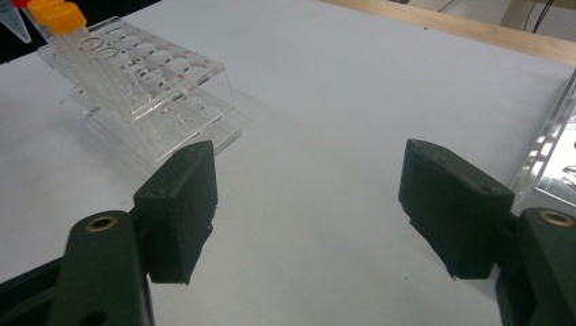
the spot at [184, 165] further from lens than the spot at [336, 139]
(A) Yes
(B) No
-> (B)
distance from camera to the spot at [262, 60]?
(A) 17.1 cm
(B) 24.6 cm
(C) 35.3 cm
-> (C)
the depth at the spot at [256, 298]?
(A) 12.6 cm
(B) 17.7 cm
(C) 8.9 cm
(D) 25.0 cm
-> (B)
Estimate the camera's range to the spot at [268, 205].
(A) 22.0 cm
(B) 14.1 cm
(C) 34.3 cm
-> (A)
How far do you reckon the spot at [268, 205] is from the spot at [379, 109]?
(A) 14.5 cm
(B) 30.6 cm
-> (A)
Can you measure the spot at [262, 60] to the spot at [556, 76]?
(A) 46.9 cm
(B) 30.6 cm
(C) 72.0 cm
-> (B)
